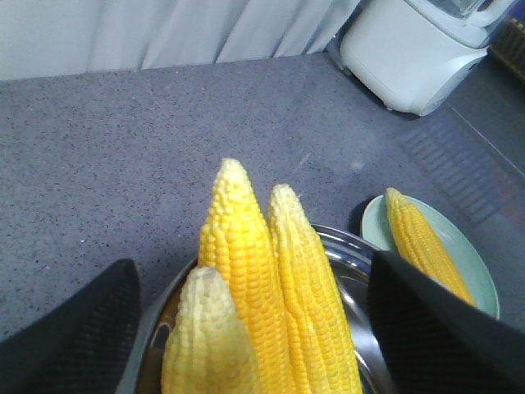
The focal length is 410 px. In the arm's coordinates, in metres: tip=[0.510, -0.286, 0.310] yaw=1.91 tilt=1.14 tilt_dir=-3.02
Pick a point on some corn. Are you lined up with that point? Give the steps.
Corn: pixel (321, 345)
Spot straight below the gripper: (185, 347)
Offset right in the image ≈ 0.100 m
Offset up in the image ≈ 0.031 m
Image right, in the arm's axes = (cos(yaw), sin(yaw)) = (cos(1.91), sin(1.91)) = (-0.333, 0.943)
Image up, in the arm's axes = (-sin(yaw), cos(yaw)) = (-0.943, -0.333)
Move = offset right · image right + offset up · image up = 0.100 · (-0.333, 0.943) + 0.031 · (-0.943, -0.333) = (-0.063, 0.084) m
Goal = tip + move = (0.510, -0.286) + (-0.063, 0.084) = (0.447, -0.202) m
Length of the move = √((-0.063)² + 0.084²) = 0.105 m
Lined up (within 0.02 m)? 0.105 ≥ 0.02, so no
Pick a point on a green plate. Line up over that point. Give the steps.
Green plate: pixel (376, 233)
Spot straight below the gripper: (185, 347)
Offset right in the image ≈ 0.287 m
Offset up in the image ≈ 0.234 m
Image right, in the arm's axes = (cos(yaw), sin(yaw)) = (cos(1.91), sin(1.91)) = (-0.333, 0.943)
Image up, in the arm's axes = (-sin(yaw), cos(yaw)) = (-0.943, -0.333)
Move = offset right · image right + offset up · image up = 0.287 · (-0.333, 0.943) + 0.234 · (-0.943, -0.333) = (-0.316, 0.193) m
Goal = tip + move = (0.510, -0.286) + (-0.316, 0.193) = (0.194, -0.093) m
Length of the move = √((-0.316)² + 0.193²) = 0.370 m
Lined up to begin with (within 0.02 m)? 0.370 ≥ 0.02, so no
